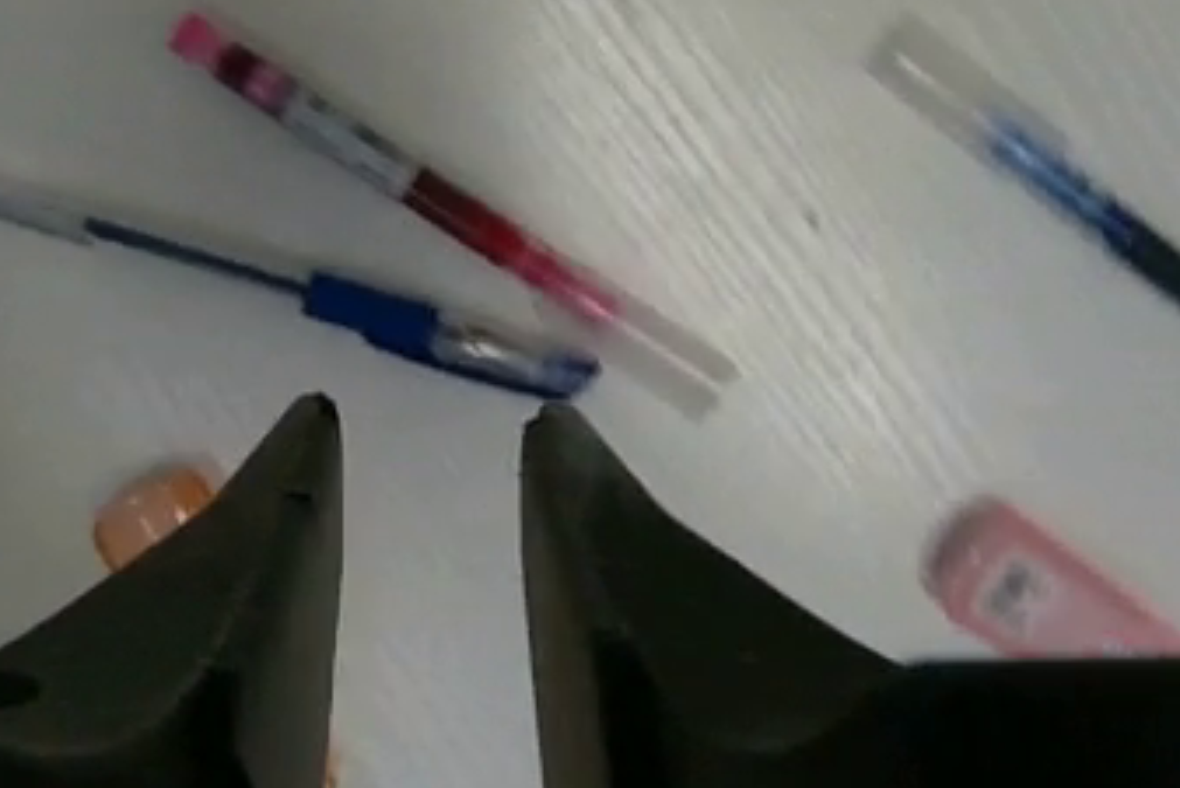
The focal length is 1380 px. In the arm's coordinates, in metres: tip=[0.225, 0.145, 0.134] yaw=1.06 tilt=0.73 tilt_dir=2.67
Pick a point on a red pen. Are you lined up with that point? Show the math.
Red pen: pixel (449, 215)
Spot straight below the gripper: (461, 240)
Gap right in the image ≈ -0.002 m
Gap up in the image ≈ 0.006 m
Image right, in the arm's axes = (cos(yaw), sin(yaw)) = (cos(1.06), sin(1.06)) = (0.489, 0.872)
Image up, in the arm's axes = (-sin(yaw), cos(yaw)) = (-0.872, 0.489)
Move = gap right × image right + gap up × image up = -0.002 × (0.489, 0.872) + 0.006 × (-0.872, 0.489) = (-0.006, 0.001) m
New position = tip + move = (0.225, 0.145) + (-0.006, 0.001) = (0.219, 0.146) m
Length of the move = √((-0.006)² + 0.001²) = 0.006 m
Lined up (within 0.02 m)? 0.006 < 0.02, so yes
